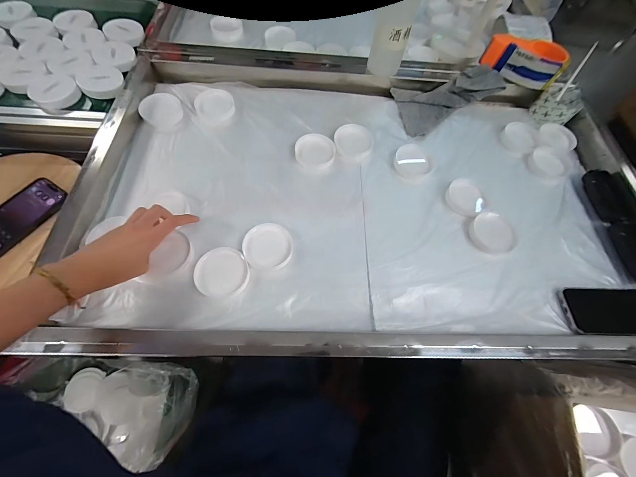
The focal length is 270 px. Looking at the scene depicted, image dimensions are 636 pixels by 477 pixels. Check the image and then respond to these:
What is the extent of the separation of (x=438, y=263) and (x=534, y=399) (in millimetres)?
210

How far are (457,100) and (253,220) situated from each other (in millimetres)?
528

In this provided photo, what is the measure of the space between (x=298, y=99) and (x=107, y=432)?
862mm

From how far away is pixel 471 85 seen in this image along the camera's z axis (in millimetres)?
594

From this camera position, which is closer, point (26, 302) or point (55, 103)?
point (26, 302)

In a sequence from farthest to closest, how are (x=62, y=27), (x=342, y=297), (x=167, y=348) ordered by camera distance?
1. (x=62, y=27)
2. (x=342, y=297)
3. (x=167, y=348)

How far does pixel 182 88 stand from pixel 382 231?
52.7 centimetres

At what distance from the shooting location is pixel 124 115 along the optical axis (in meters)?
0.507

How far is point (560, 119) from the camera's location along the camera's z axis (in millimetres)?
597

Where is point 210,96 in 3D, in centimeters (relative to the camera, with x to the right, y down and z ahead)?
(-22.7, -29.9, 57.0)

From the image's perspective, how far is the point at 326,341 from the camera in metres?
0.348

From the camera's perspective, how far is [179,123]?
54.0 cm

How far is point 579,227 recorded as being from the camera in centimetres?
49.7

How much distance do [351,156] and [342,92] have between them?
0.193m

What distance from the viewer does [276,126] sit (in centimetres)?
55.9

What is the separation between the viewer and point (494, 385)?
0.428 m

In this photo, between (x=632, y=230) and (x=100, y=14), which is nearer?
(x=632, y=230)

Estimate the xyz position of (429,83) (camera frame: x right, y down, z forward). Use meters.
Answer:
(0.255, -0.356, 0.619)

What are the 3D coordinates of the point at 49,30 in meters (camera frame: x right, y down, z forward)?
(-0.574, -0.444, 0.577)

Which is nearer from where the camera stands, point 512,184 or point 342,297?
point 342,297

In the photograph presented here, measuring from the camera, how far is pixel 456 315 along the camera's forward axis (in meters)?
0.413

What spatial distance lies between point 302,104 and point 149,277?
44.7 cm

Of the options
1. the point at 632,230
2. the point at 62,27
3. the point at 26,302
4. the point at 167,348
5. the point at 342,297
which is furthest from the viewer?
the point at 62,27
